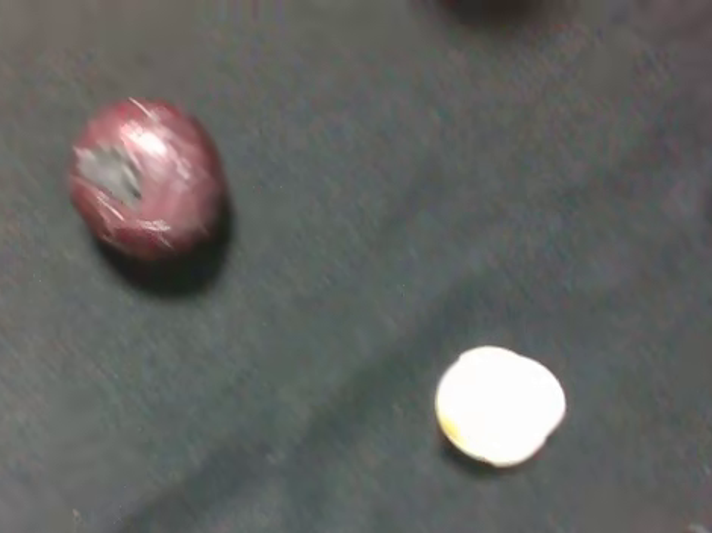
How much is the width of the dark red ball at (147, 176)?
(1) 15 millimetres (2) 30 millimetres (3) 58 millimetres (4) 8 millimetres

3

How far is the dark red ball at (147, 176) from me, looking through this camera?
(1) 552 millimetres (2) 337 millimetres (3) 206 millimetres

2

